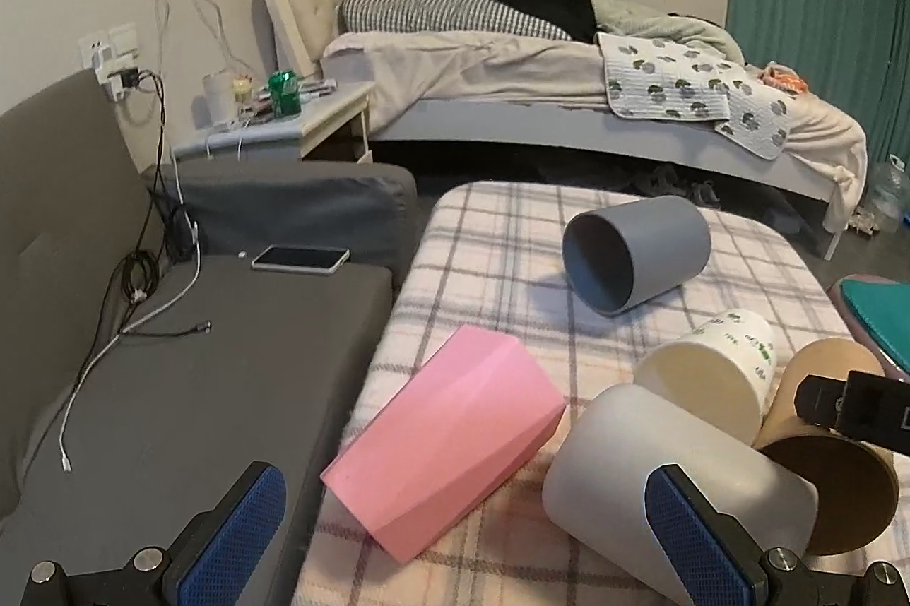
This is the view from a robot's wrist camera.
If the photo were rotated 180 degrees, which side would the white cup at (x=715, y=371) end up on, right or left?

Left.

When handing tools across in bottom-to-top image order, which of the grey cup at (x=609, y=278) or the white cup at (x=715, y=371) passes over first?

The white cup.

Would the white cup at (x=715, y=371) need a longer hook than the grey cup at (x=609, y=278) to pull it in to the camera?

No.

If the robot turns its camera a little to the left, does the grey cup at (x=609, y=278) move toward the middle of the view?

No.

